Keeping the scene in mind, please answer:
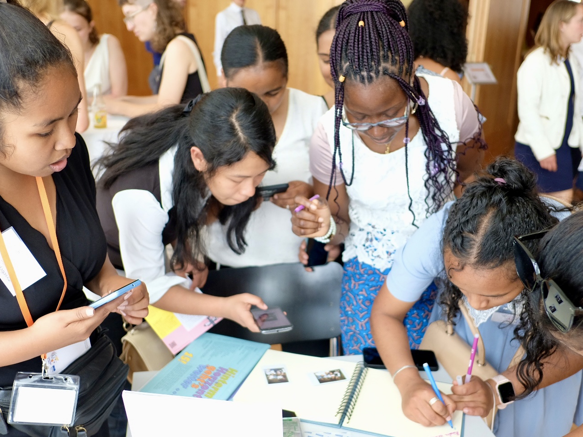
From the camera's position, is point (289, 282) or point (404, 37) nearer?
point (404, 37)

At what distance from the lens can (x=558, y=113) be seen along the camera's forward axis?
3471mm

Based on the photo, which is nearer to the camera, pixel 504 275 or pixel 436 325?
pixel 504 275

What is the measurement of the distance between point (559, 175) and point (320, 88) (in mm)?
2900

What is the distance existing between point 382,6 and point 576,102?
2402mm

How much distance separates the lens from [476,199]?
1.34 m

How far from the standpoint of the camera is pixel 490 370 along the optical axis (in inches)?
57.0

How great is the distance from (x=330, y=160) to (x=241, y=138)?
33 cm

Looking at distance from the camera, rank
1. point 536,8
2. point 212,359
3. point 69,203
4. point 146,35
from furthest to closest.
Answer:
point 536,8 → point 146,35 → point 212,359 → point 69,203

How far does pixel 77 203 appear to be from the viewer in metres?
1.22

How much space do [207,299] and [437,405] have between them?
0.72 metres

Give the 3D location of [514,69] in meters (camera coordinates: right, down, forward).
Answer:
(2.06, -1.38, 5.44)

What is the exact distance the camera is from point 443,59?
2.79 m

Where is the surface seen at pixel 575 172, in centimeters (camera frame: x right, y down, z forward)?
(190, -31, 393)

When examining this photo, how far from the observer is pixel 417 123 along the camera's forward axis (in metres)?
1.73

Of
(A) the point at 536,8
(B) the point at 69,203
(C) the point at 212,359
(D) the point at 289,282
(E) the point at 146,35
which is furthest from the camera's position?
(A) the point at 536,8

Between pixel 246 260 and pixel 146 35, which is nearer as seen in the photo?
pixel 246 260

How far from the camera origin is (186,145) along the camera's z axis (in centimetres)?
170

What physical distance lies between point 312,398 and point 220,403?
0.53 m

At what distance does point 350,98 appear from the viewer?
1.58 metres

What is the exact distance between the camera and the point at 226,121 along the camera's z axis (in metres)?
1.64

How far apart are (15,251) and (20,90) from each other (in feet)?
0.94

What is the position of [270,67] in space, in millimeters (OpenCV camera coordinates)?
(-75, -546, 2144)
